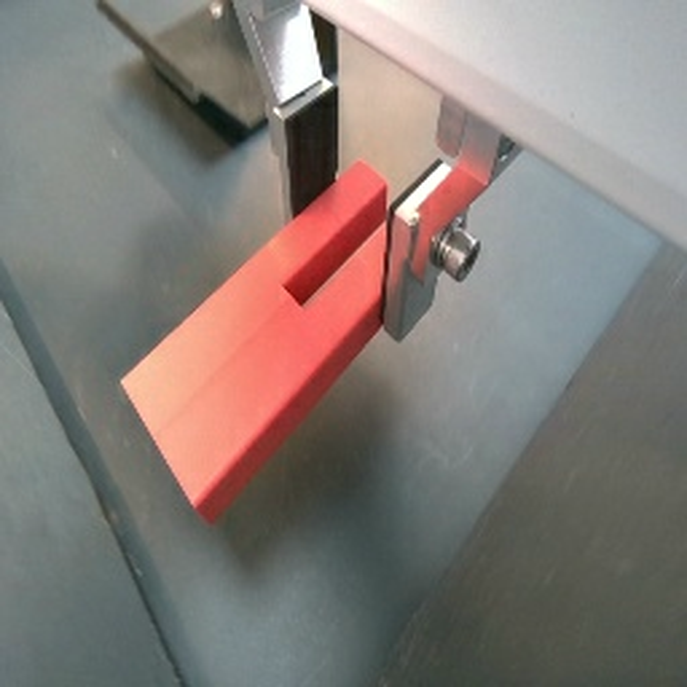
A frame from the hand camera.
How much distance separates the camera from point 17,438? 0.155 m.
Point 178,543 is how far from the camera? 0.158 m.
Could you estimate how far point 285,92 is from the camera? 0.135 m.
Please tell me the depth of point 191,551 as seen from the camera. 0.157 m.
Of point 572,116 and point 642,368, which has the smaller depth? Point 572,116.
From the camera, how far is point 207,390? 0.128 m.
